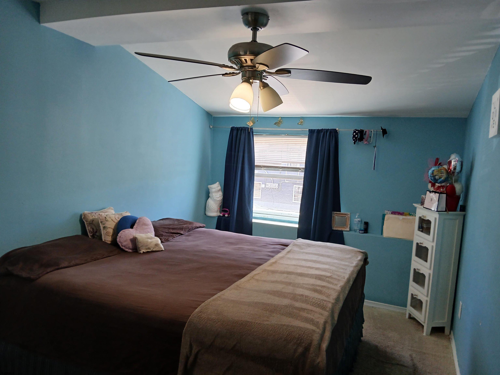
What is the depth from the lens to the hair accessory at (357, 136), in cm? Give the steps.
Edges: (354, 129), (354, 144)
True size across the view ≈ 15.8 cm
Size in the image = 144 - 129 = 15 px
Focal length ≈ 380 px
Distance from the camera = focal length * true size / size in the image = 380 * 15.8 / 15 = 400.3 cm
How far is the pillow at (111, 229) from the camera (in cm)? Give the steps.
Edges: (98, 215), (130, 215)
True size across the view ≈ 25.5 cm
Size in the image = 130 - 98 = 32 px
Distance from the camera = focal length * true size / size in the image = 380 * 25.5 / 32 = 302.8 cm
